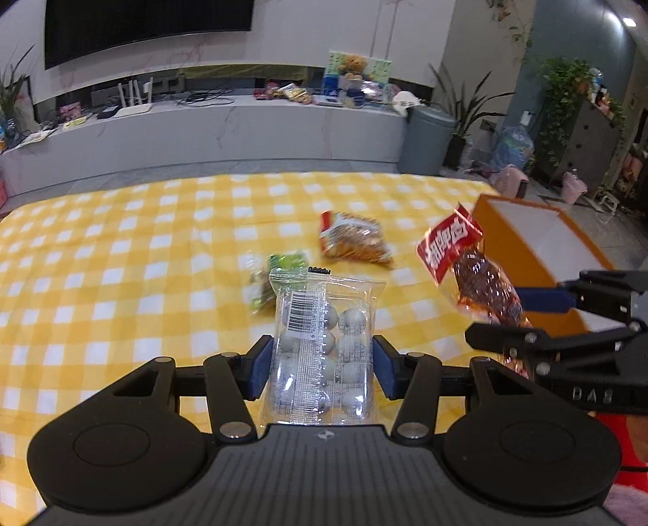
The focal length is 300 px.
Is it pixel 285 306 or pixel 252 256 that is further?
pixel 252 256

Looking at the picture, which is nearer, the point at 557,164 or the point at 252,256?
the point at 252,256

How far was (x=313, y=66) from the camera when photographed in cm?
140.0

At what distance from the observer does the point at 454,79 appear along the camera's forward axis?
5.152 feet

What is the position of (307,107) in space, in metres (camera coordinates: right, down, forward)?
(-0.088, -0.813, 1.335)

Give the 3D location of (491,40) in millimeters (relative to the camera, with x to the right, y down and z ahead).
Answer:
(1125, -1571, 1352)

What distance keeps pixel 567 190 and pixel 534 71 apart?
3.432 feet

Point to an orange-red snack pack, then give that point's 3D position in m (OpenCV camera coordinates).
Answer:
(352, 240), at (0.033, -0.038, 0.363)

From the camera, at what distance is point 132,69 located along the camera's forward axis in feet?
3.60

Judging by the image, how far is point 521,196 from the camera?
146.4 centimetres

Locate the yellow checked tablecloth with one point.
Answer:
[120,283]

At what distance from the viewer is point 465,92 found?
1.59 m

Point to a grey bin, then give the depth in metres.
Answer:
(429, 136), 1.388 metres

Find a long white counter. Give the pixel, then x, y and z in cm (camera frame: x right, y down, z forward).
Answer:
[242,128], at (-40.9, -70.9, 133.6)

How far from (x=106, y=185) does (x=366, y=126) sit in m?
1.40

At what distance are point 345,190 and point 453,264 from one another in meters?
0.37

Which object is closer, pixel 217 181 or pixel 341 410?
pixel 341 410

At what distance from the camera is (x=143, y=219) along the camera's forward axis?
1.290 feet

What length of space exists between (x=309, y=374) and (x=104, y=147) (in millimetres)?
1651

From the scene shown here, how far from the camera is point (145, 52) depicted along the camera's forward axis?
3.448ft

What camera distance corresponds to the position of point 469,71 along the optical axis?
1532 mm

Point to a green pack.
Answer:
(279, 266)
